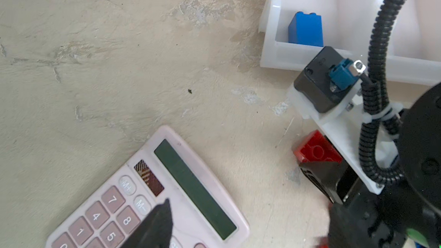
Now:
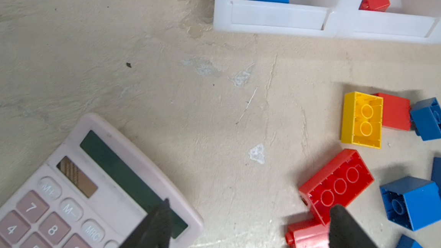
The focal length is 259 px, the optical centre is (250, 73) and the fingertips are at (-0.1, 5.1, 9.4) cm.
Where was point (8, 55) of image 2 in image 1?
[101, 78]
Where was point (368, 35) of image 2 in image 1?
[391, 76]
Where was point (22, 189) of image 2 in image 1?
[106, 184]
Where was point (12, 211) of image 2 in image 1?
[97, 201]
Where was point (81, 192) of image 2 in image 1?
[151, 191]
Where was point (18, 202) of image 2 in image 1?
[102, 194]
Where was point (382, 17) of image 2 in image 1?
[404, 62]
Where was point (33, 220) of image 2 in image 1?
[112, 211]
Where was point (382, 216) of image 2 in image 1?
out of view
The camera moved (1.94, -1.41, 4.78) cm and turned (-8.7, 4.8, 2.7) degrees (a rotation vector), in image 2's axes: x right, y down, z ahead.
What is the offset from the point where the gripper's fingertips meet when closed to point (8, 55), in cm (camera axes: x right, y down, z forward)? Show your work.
Same point in image 1: (101, 78)
Lens distortion: small
Corrected for the turn = (101, 78) rotated by (8.7, -4.8, -2.7) degrees = (69, 46)
Disparity in x = 69 - 8 = 61 px
Pixels from centre = 69 - 250 = -181 px
Depth = (focal length * move right - pixels from centre * move ahead) / disparity = (259 * 1.94 - (-181) * 4.78) / 61 = (502.46 - (-865.18)) / 61 = 1367.64 / 61 = 22.4 cm
Right of the camera = (x - centre x) * depth / focal length = (8 - 250) * 22.4 / 259 = -20.9 cm
Down from the camera = (y - centre y) * depth / focal length = (55 - 73) * 22.4 / 259 = -1.6 cm
From the fingertips = (right, down, depth) - fingertips = (-20.9, -1.6, 22.4) - (-0.1, 5.1, 9.4) = (-20.8, -6.7, 13.0) cm
Would closing now pinch that exact spot? no
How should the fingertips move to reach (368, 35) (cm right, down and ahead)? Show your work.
Same point in image 1: (391, 76)
Lens distortion: small
Corrected for the turn = (391, 76) rotated by (8.7, -4.8, -2.7) degrees = (365, 31)
Disparity in y = 31 - 35 = -4 px, too small to triangulate
Depth by eye: about 25.8 cm
Right of the camera: about 11.8 cm
Down from the camera: about -3.6 cm
From the fingertips = (right, down, depth) - fingertips = (11.8, -3.6, 25.8) - (-0.1, 5.1, 9.4) = (11.9, -8.7, 16.4) cm
Would closing now pinch that exact spot? no
